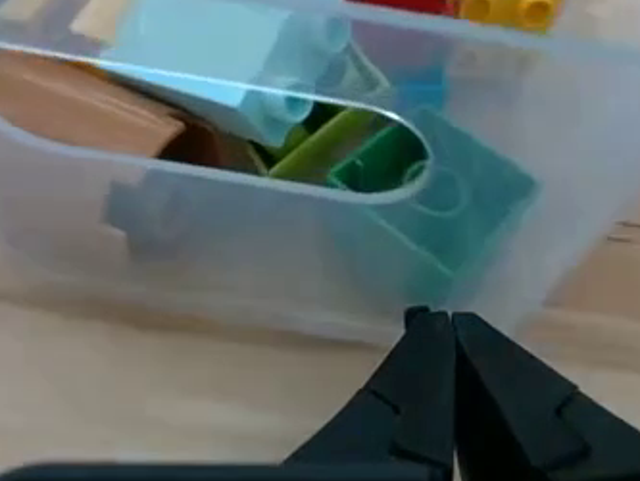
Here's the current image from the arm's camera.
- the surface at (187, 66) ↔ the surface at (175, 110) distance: 4.5 centimetres
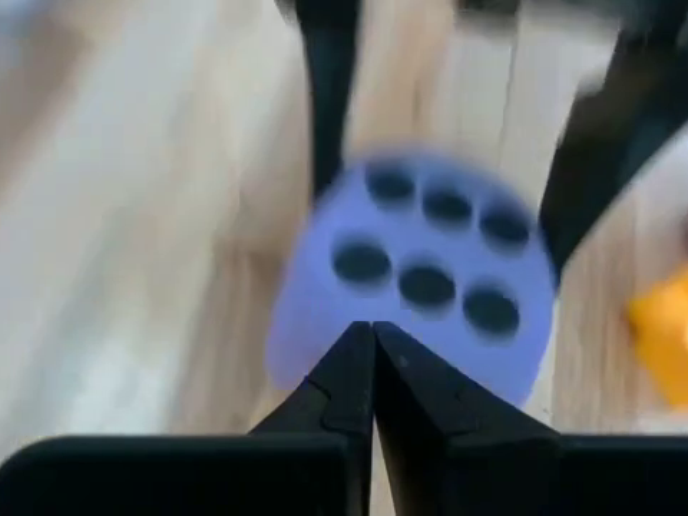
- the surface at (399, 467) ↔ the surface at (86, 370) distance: 14.6 centimetres
